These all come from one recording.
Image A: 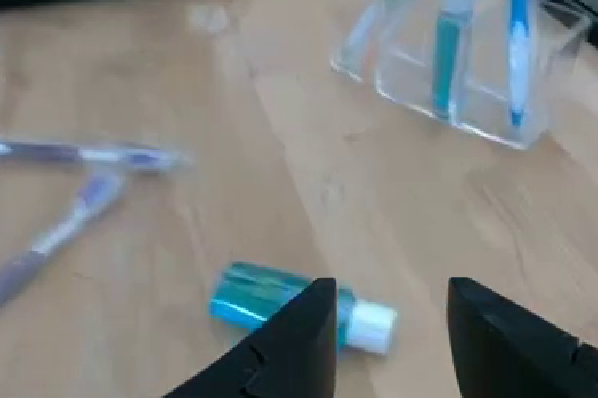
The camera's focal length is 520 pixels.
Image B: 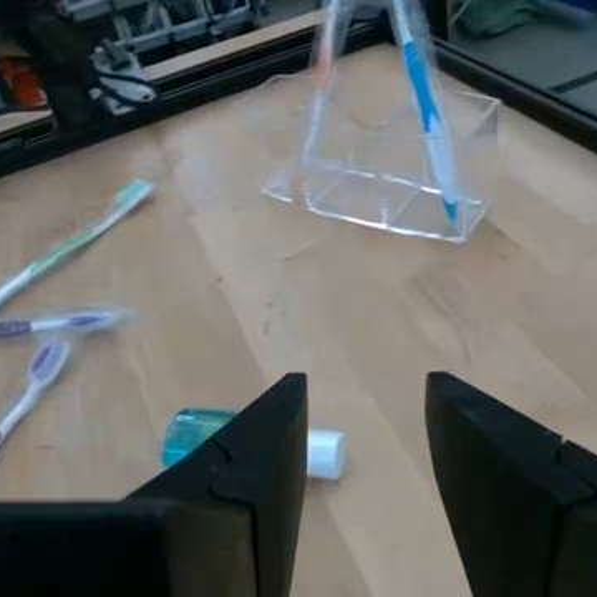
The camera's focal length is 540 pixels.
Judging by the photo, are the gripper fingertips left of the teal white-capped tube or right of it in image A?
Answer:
Left.
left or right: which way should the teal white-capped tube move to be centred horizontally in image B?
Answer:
Right.
